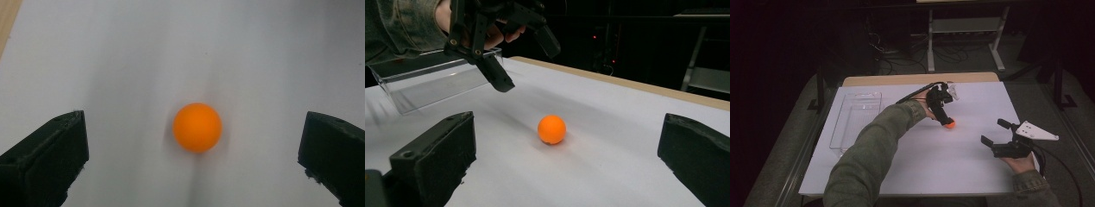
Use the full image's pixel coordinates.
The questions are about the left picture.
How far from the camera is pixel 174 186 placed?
0.628 ft

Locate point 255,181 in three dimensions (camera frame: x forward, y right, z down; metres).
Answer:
(0.184, 0.061, 0.066)

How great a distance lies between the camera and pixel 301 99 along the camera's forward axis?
0.645ft

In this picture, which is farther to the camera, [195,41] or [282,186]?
[195,41]

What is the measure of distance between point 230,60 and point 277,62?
4.3 centimetres

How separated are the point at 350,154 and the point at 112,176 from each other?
0.186 metres

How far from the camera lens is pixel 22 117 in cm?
22.9

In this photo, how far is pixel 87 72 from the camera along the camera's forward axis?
0.762 feet

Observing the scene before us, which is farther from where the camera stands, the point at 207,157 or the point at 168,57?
the point at 168,57

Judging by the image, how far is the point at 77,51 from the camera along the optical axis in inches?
9.48

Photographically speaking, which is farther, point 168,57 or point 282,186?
point 168,57

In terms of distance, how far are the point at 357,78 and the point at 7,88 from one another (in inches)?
14.09

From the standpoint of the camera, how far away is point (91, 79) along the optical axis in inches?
9.03

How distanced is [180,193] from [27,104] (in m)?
0.191

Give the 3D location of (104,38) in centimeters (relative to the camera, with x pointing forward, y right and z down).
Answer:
(24.0, -8.8, -7.3)

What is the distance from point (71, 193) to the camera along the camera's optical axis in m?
0.201

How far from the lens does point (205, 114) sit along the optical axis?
0.167m
